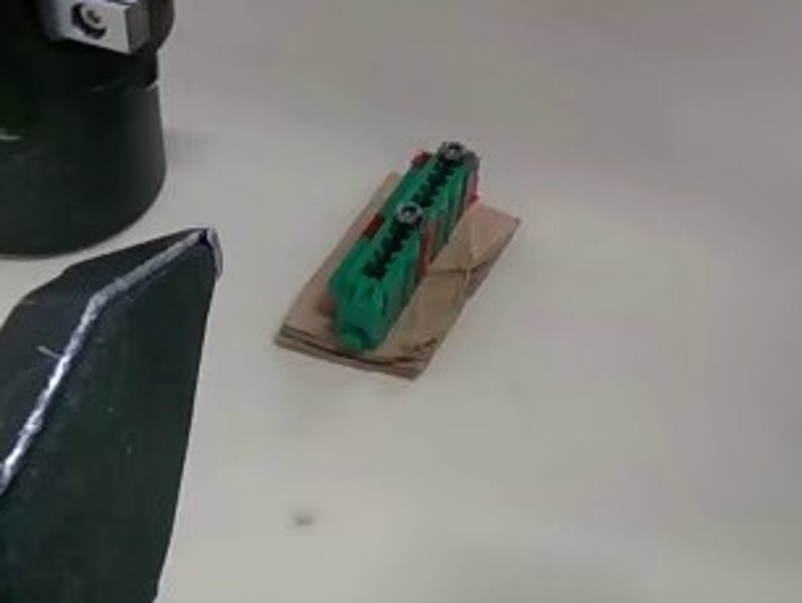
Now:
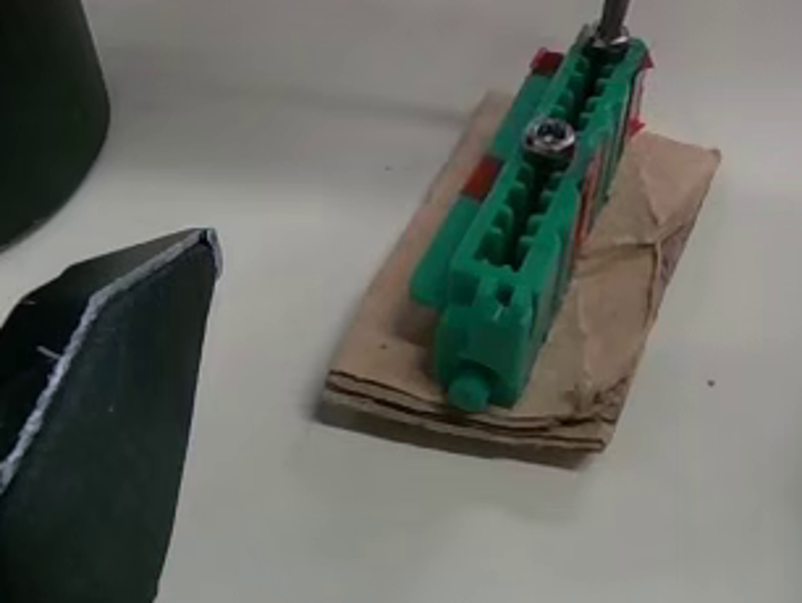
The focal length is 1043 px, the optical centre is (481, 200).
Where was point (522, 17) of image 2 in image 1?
[411, 126]
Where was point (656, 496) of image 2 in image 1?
[445, 394]
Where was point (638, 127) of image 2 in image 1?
[475, 199]
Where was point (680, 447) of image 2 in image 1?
[462, 373]
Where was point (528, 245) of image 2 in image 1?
[387, 268]
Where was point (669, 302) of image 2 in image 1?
[472, 302]
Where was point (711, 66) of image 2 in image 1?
[527, 174]
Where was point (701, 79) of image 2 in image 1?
[519, 182]
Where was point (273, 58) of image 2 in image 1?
[265, 145]
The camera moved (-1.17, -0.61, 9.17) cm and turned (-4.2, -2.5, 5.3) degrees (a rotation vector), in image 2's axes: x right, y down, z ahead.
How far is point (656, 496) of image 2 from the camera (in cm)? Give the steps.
Match in image 1: (445, 394)
Lens distortion: small
Without the rotation = (445, 394) rotated by (4.2, 2.5, -5.3) degrees = (505, 316)
Parallax in y = 316 - 496 = -180 px
Pixels from centre = 316 - 200 = 116 px
Depth = (focal length * move down - pixels from centre * move ahead) / parallax = (1043 * (-0.61) - 116 * 9.17) / (-180) = (-636.23 - 1063.72) / (-180) = -1699.95 / (-180) = 9.4 cm
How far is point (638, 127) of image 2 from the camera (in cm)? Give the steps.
Match in image 1: (475, 199)
Lens distortion: small
Without the rotation = (475, 199) rotated by (4.2, 2.5, -5.3) degrees = (517, 121)
Parallax in x = 517 - 638 = -121 px
Pixels from centre = 517 - 481 = 36 px
Depth = (focal length * move right - pixels from centre * move ahead) / parallax = (1043 * (-1.17) - 36 * 9.17) / (-121) = (-1220.31 - 330.12) / (-121) = -1550.43 / (-121) = 12.8 cm
